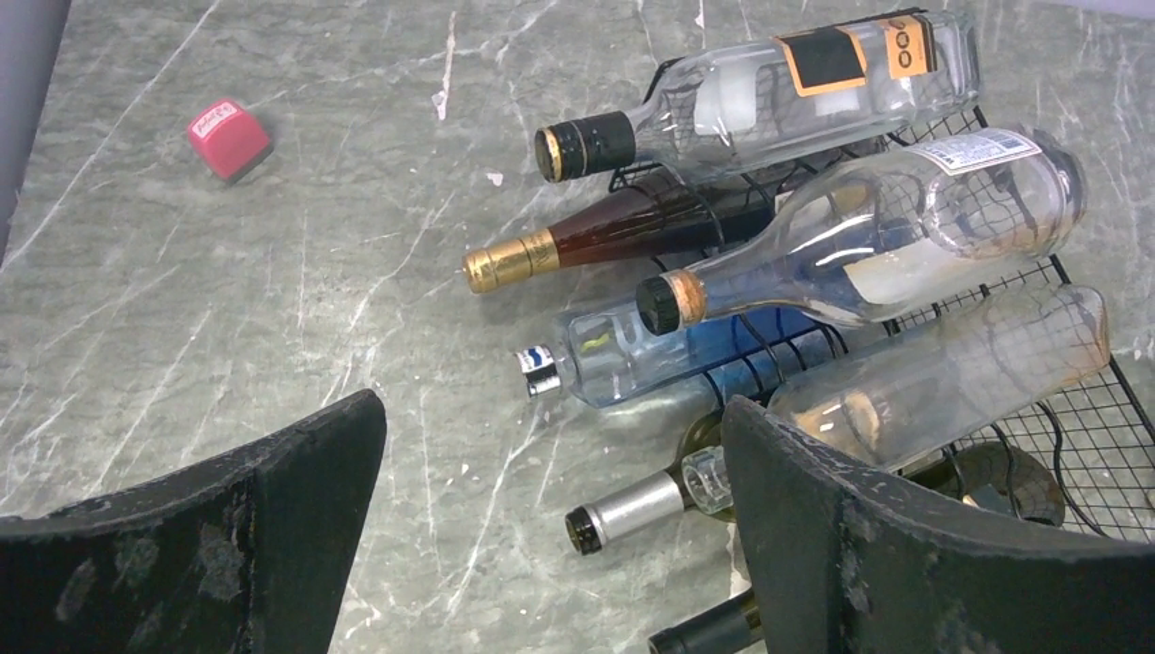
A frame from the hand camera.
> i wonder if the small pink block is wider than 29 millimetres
yep
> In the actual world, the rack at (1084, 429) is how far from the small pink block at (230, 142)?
~712 millimetres
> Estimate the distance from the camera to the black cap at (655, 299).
~280 millimetres
